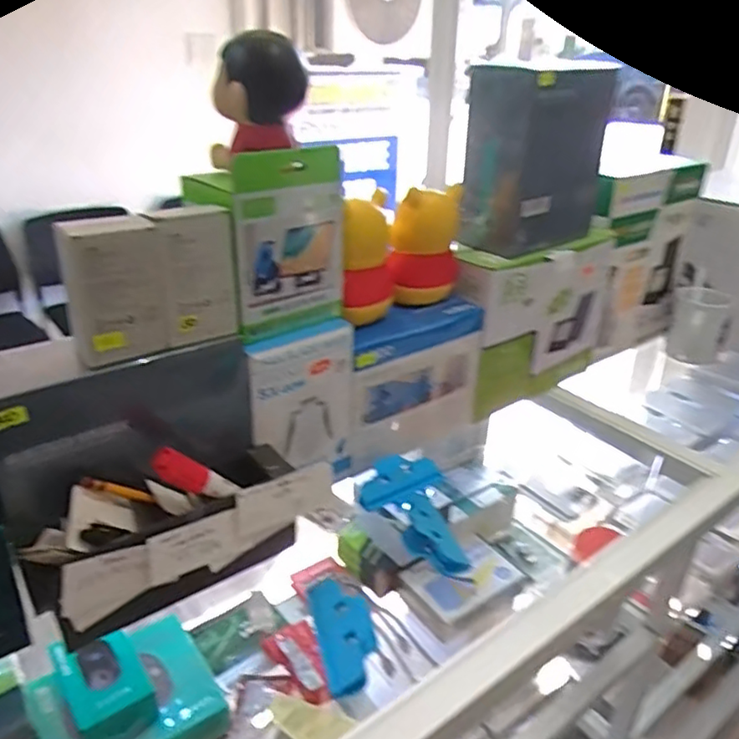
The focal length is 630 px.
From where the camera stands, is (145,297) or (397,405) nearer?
(145,297)

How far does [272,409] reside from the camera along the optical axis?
0.574 metres

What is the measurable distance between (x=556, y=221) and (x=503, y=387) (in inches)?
8.34

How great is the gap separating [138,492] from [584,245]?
593 millimetres

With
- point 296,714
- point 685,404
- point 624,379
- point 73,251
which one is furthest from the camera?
point 624,379

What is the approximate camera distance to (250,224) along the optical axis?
51.4 cm

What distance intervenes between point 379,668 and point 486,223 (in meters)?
0.542

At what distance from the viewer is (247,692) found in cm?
72.6

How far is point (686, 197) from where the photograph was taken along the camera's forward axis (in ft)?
3.002

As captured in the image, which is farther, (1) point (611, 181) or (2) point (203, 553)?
(1) point (611, 181)

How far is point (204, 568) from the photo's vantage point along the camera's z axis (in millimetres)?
522

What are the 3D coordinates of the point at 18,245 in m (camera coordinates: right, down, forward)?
(-1.404, -0.497, 2.511)

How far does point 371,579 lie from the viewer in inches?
33.61

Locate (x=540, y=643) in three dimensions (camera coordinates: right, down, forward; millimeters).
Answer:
(136, 218, 499)

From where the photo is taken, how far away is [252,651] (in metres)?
0.772

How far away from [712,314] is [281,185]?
2.286ft

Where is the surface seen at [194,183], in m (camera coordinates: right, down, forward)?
(-0.154, -0.164, 0.553)

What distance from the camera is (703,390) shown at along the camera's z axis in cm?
139.1

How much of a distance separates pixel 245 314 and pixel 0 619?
0.983 feet

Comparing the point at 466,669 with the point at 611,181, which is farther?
the point at 611,181

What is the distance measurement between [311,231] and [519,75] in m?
0.294

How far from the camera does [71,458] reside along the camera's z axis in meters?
0.491

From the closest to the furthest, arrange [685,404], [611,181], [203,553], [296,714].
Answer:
[203,553] < [296,714] < [611,181] < [685,404]
